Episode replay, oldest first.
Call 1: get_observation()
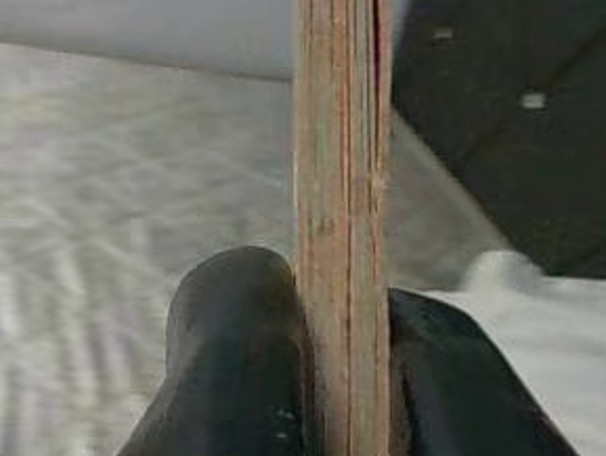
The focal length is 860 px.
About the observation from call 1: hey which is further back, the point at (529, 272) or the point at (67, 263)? point at (67, 263)
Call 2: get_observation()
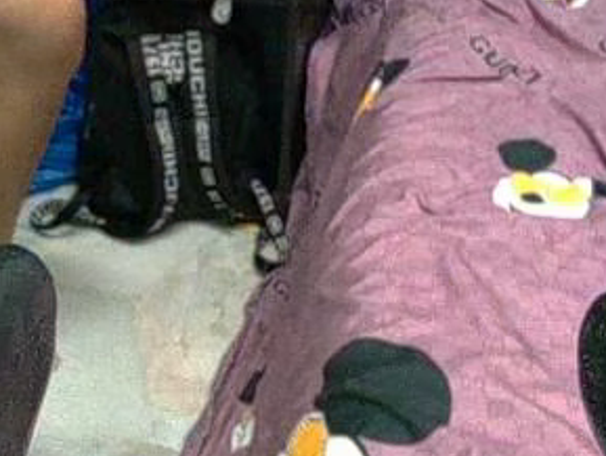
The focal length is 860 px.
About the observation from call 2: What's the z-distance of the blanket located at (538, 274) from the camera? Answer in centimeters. 67.6
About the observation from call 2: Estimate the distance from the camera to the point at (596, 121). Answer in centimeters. 86.3
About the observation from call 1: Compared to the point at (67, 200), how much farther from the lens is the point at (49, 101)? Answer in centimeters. 21.6
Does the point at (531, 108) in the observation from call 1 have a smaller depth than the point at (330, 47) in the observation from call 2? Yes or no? Yes
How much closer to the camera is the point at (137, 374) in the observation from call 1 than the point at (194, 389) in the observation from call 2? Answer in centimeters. 42.7
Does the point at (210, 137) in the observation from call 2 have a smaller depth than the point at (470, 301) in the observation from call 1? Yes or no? No
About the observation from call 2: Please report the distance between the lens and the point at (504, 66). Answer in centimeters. 95.7
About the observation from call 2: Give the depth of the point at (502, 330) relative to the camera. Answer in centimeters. 62.2
